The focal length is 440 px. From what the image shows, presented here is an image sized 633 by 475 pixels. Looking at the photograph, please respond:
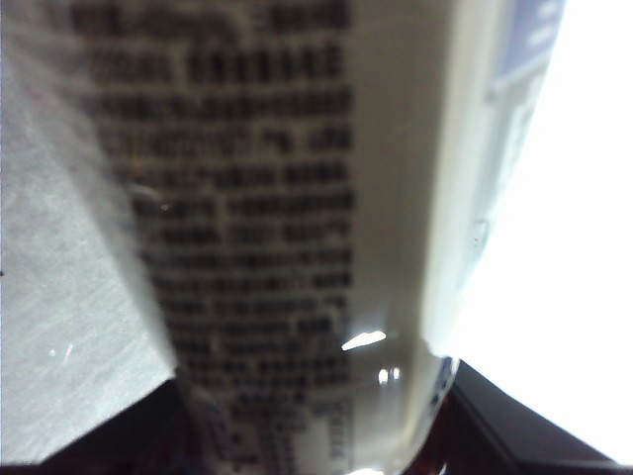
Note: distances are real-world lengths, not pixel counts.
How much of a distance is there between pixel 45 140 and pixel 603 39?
0.532m

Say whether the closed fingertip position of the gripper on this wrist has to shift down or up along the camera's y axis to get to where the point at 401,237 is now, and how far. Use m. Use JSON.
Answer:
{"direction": "up", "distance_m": 0.029}

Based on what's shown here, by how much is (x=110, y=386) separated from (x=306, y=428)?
0.407m

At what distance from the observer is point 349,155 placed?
5.0 cm

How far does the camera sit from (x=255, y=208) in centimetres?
5.2

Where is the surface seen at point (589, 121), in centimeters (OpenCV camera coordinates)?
(30.8, -13.4, 52.0)

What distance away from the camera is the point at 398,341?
0.065 meters

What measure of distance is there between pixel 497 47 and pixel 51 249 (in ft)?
0.884

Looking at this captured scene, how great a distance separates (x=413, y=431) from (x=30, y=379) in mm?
327

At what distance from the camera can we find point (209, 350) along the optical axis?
6.3cm

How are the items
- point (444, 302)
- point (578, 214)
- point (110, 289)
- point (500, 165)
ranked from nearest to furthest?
point (444, 302) → point (500, 165) → point (110, 289) → point (578, 214)

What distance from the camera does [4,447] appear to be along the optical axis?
0.324m

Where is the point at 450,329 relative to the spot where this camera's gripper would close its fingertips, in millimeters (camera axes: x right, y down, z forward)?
(55, 12, 75)

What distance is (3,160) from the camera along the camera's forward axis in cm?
21.2

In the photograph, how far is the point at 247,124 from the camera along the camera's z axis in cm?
4.9

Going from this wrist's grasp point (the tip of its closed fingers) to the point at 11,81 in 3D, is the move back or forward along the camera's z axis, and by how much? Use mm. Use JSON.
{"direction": "forward", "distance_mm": 73}

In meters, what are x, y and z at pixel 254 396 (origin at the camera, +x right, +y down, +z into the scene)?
(-0.010, 0.023, 0.065)

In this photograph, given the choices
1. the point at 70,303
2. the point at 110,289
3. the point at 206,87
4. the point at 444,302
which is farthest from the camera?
the point at 110,289

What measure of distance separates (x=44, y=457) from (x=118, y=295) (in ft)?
0.540

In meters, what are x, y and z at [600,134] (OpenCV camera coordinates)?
(0.323, -0.120, 0.524)

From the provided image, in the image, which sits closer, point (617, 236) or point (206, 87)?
point (206, 87)

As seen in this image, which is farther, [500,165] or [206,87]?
[500,165]

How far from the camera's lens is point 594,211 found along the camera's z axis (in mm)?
572

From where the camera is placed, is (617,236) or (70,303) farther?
(617,236)

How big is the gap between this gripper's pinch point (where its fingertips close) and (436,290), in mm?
84

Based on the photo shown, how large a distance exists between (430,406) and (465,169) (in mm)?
79

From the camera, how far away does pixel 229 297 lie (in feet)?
0.189
